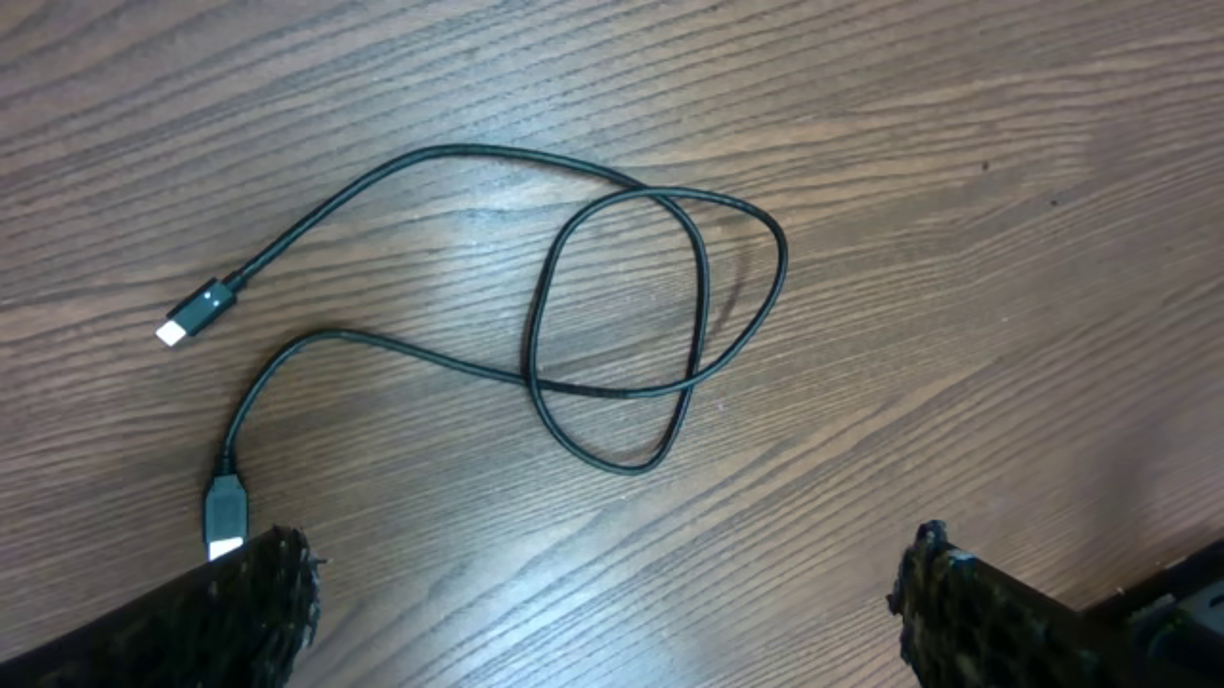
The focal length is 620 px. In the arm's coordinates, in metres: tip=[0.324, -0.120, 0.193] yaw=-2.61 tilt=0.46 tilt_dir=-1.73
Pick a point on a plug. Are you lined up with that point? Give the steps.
Plug: at (211, 299)
Spot straight below the gripper: (481, 373)
Offset right in the image ≈ -0.107 m
Offset up in the image ≈ 0.034 m
Image right, in the arm's axes = (cos(yaw), sin(yaw)) = (cos(-2.61), sin(-2.61)) = (-0.862, -0.507)
Image up, in the arm's axes = (-sin(yaw), cos(yaw)) = (0.507, -0.862)
Move = offset right × image right + offset up × image up = -0.107 × (-0.862, -0.507) + 0.034 × (0.507, -0.862) = (0.109, 0.025) m
New position = tip + move = (0.324, -0.120) + (0.109, 0.025) = (0.433, -0.095) m
Length of the move = √(0.109² + 0.025²) = 0.112 m
Lined up (within 0.02 m)? 0.112 ≥ 0.02, so no
